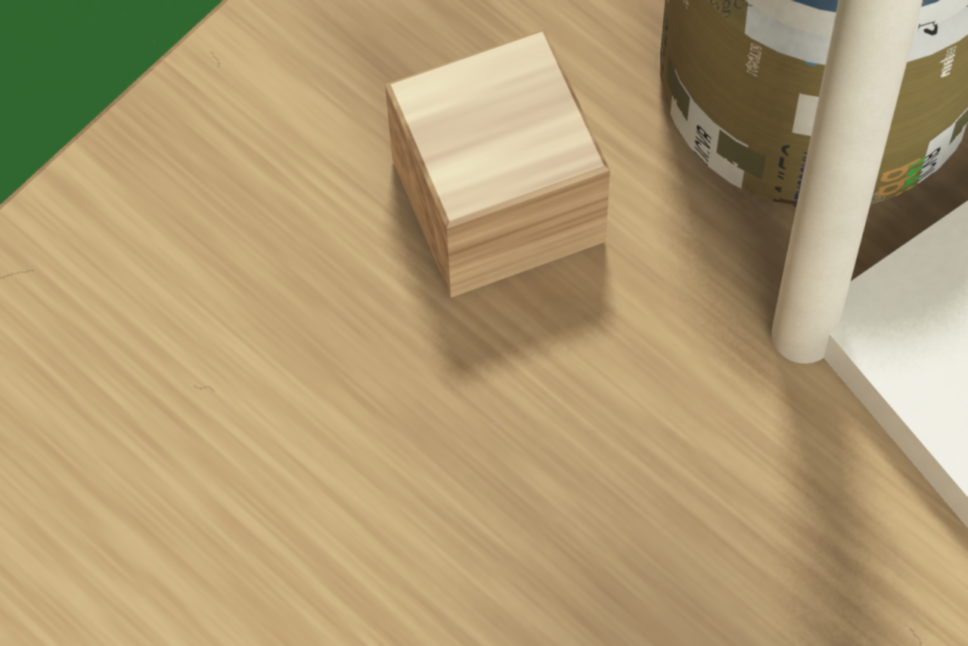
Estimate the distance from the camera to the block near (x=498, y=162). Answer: 66.1 cm
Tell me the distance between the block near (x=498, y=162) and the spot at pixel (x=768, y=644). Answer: 13.2 cm
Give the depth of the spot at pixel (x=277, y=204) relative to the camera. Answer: 70.4 cm
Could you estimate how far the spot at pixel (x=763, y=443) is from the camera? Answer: 67.6 cm
